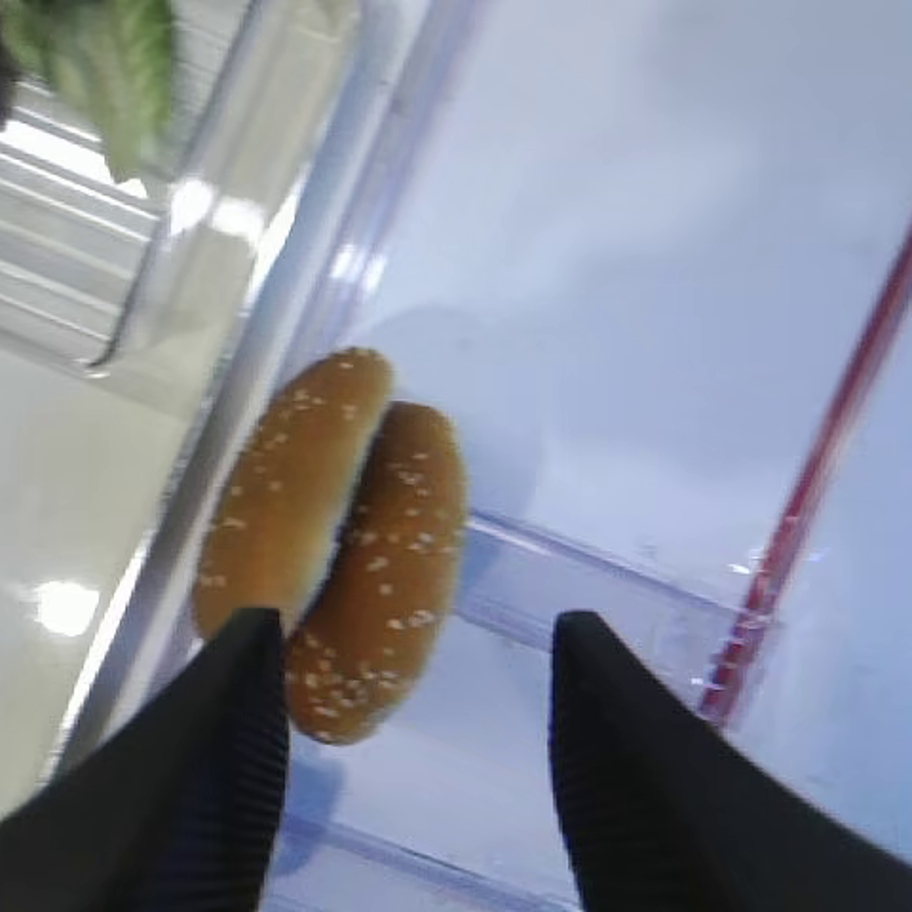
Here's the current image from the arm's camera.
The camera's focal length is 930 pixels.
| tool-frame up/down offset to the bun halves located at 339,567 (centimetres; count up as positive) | -3.9 |
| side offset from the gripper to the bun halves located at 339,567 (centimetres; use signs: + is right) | -1.8 |
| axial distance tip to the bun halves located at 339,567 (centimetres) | 9.6 |
